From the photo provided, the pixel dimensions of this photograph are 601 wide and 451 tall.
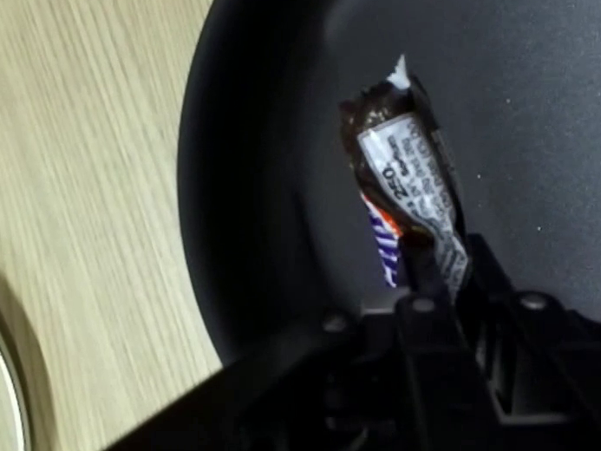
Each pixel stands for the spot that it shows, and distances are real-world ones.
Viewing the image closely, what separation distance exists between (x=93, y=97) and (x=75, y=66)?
0.016 metres

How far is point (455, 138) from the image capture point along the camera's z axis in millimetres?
255

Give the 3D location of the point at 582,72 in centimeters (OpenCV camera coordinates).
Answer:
(11.0, -6.0, 24.2)

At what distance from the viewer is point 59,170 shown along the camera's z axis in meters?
0.296

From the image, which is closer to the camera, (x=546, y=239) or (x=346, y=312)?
(x=346, y=312)

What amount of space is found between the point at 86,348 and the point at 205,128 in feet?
0.455

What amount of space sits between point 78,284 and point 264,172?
109mm

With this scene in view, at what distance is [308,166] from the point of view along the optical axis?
10.54 inches

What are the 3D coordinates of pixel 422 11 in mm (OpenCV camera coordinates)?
(49, -85, 251)

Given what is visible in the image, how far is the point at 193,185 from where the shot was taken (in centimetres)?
22.7

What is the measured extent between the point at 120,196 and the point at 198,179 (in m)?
0.079

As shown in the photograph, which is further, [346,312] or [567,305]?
[567,305]

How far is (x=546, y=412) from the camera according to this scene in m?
0.103

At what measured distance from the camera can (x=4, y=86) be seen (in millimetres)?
296

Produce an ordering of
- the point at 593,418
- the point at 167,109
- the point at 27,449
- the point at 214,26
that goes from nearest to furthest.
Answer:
the point at 593,418 < the point at 214,26 < the point at 167,109 < the point at 27,449

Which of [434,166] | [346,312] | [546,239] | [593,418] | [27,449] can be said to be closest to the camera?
[593,418]

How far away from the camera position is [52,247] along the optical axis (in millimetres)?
302

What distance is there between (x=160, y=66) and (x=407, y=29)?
0.353 ft

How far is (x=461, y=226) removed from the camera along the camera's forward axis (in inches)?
6.22

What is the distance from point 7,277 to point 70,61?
0.107 meters

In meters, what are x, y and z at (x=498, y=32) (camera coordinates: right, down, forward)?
(0.078, -0.076, 0.246)

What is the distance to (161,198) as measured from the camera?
0.945 feet

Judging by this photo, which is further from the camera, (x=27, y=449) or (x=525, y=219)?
(x=27, y=449)
